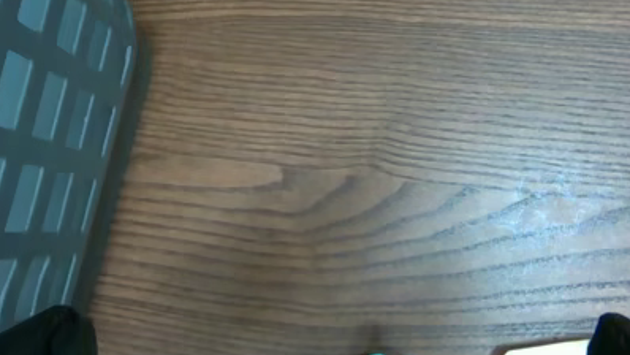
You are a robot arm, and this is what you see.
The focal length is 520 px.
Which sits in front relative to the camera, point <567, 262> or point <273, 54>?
point <567, 262>
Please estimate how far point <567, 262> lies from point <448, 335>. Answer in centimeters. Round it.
7
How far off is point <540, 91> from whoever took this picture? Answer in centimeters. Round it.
27
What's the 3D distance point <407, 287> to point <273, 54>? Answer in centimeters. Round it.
15
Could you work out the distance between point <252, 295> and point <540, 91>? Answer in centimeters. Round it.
19
